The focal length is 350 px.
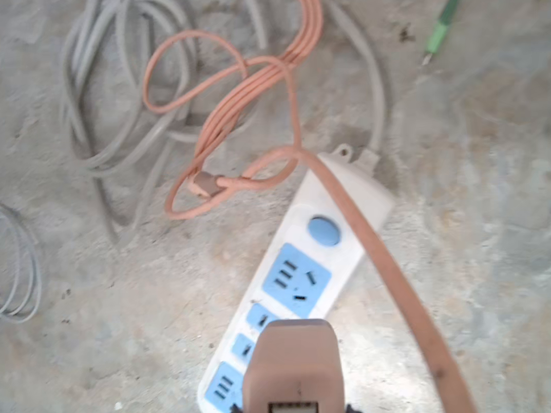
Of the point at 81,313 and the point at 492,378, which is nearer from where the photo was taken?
the point at 492,378

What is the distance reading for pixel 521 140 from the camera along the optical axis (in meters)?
0.185

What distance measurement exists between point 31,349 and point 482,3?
17.80 inches

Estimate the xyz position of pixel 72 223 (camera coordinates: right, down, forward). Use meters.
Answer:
(-0.174, 0.015, 0.314)

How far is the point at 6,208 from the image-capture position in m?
0.342

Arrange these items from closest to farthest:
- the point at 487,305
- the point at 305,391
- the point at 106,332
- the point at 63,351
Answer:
the point at 305,391, the point at 487,305, the point at 106,332, the point at 63,351

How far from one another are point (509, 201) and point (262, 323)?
0.164m

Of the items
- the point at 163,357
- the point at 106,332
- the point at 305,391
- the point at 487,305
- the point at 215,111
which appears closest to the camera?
the point at 305,391

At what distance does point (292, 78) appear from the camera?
22.9 centimetres

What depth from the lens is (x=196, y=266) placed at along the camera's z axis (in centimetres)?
27.1

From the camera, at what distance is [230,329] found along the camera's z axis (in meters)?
0.232

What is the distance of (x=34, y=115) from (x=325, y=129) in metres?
0.256

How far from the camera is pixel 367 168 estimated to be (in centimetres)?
20.9

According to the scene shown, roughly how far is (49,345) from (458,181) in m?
0.379

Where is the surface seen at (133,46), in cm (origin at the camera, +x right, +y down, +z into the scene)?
(-10.4, -11.0, 27.5)

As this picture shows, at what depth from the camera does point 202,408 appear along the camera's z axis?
246 mm

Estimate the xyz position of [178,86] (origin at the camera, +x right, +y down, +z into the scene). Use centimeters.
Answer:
(-6.7, -7.7, 25.4)

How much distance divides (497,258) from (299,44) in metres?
0.172

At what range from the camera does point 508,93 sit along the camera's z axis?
18.6 cm

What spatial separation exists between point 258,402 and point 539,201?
0.195 metres

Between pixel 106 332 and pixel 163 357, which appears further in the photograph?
pixel 106 332

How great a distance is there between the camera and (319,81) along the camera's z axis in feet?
0.738

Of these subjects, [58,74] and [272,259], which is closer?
[272,259]
